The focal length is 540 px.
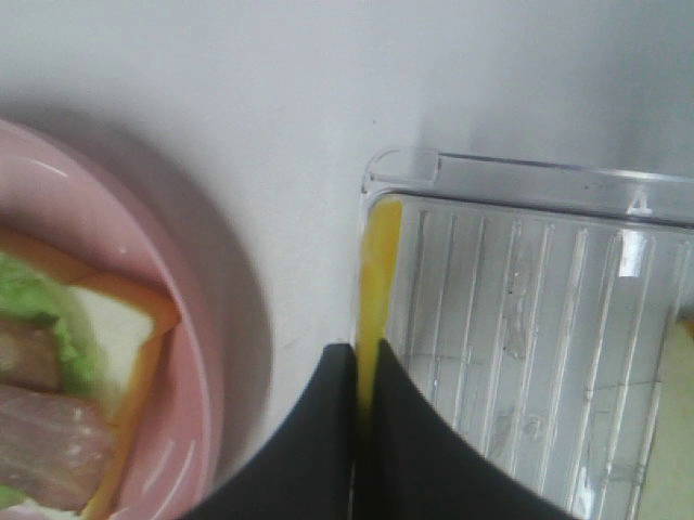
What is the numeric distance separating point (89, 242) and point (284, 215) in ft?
0.265

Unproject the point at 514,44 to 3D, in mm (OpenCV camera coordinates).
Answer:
(57, -67, 187)

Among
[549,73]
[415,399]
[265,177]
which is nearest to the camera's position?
[415,399]

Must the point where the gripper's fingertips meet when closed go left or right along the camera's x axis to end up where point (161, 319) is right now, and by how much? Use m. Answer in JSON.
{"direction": "left", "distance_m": 0.070}

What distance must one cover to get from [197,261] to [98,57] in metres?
0.088

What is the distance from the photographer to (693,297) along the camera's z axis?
19.1 centimetres

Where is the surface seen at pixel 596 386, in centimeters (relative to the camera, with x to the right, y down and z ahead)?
(9.2, 5.3, 20.0)

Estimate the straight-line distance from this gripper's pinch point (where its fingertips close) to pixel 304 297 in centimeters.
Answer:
9.7

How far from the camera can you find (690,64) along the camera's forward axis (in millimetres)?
179

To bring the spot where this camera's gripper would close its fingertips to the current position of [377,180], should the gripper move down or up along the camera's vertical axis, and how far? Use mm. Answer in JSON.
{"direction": "up", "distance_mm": 54}

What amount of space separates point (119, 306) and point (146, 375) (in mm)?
30

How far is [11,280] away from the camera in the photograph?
198mm

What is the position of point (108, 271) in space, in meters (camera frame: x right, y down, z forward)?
(-0.096, 0.012, 0.220)

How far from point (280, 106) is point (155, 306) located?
0.088 meters

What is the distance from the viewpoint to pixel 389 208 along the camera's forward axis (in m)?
0.202

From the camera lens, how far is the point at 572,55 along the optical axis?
0.607 ft

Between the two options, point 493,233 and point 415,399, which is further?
point 493,233

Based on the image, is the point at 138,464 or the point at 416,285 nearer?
the point at 416,285

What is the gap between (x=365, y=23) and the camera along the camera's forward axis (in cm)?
19.4

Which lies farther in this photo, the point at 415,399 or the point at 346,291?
the point at 346,291

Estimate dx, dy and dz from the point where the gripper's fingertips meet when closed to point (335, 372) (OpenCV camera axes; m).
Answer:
(-0.002, -0.007, -0.020)

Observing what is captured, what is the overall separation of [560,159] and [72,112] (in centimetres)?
18.8

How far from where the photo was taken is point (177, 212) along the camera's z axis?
218 millimetres

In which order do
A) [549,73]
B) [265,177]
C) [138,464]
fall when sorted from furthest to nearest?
1. [138,464]
2. [265,177]
3. [549,73]

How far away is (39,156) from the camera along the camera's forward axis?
0.211 m

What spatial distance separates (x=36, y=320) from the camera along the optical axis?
7.88 inches

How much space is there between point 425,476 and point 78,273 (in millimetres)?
182
